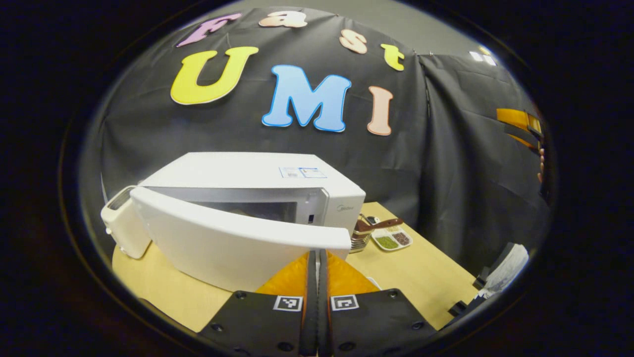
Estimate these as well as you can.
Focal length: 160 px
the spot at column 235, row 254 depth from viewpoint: 13.0 cm
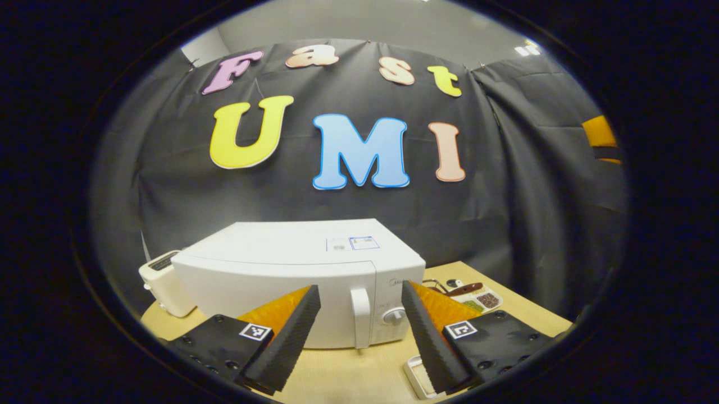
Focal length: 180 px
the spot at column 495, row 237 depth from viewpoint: 71.0 cm
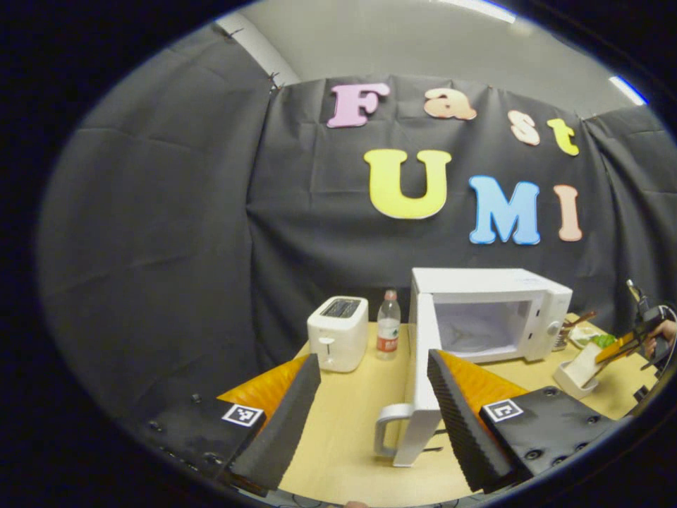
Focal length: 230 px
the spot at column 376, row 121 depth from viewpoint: 82.0 cm
